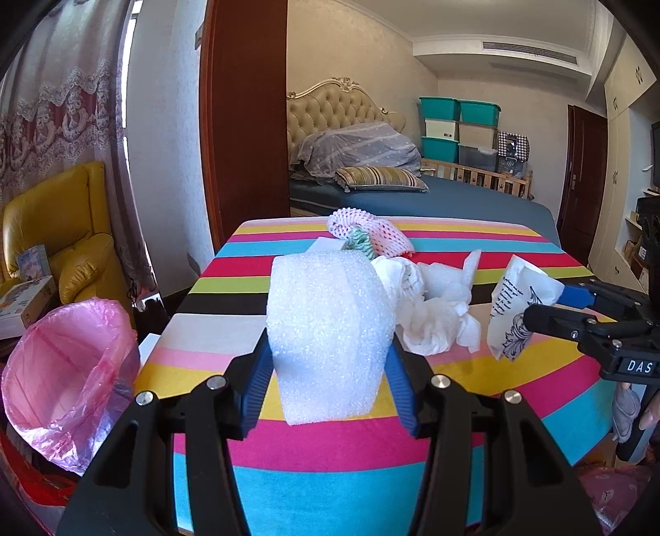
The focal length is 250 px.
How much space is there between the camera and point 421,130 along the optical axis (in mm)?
3199

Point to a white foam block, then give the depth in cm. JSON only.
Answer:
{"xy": [330, 330], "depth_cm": 9.6}

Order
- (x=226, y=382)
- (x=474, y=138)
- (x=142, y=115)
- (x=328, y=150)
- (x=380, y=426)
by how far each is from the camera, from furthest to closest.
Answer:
(x=474, y=138), (x=328, y=150), (x=142, y=115), (x=380, y=426), (x=226, y=382)

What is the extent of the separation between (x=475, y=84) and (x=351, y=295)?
4615mm

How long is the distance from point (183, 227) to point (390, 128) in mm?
1927

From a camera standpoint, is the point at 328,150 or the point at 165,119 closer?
the point at 165,119

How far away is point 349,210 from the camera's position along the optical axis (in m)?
0.443

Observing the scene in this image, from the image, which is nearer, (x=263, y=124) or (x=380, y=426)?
(x=380, y=426)

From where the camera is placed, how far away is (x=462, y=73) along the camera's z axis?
2745 mm

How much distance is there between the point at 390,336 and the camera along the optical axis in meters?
0.103

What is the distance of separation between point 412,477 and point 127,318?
32.9cm

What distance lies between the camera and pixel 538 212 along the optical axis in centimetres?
139.0

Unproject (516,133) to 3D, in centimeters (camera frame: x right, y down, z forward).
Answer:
(275.2, -202.7, 258.7)

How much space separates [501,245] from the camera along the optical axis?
1.480 feet

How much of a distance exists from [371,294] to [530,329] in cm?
11.6

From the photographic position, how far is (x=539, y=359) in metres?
0.196

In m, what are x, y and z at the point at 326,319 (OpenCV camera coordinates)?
(-0.001, 0.018, 0.096)

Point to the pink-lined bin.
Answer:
(62, 379)

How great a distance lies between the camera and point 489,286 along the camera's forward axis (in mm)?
323
